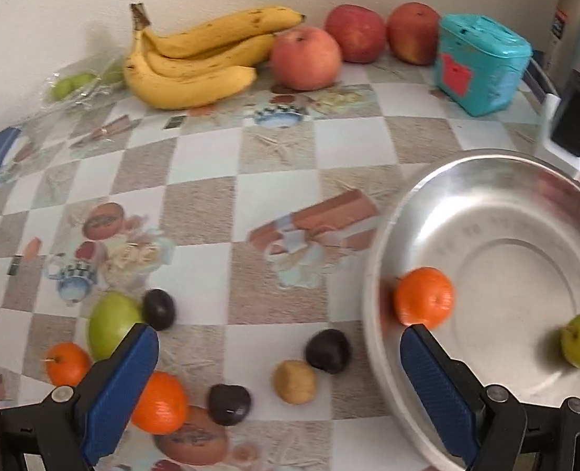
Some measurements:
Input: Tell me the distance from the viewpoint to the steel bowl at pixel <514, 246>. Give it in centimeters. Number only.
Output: 19.8
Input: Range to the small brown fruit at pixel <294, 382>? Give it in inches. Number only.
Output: 6.2
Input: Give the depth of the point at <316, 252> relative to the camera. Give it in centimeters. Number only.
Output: 21.7
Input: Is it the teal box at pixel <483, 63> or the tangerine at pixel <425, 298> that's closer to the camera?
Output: tangerine
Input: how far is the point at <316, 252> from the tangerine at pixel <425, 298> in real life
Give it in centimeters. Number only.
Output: 8.2
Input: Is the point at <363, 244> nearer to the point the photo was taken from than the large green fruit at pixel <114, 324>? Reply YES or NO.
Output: NO
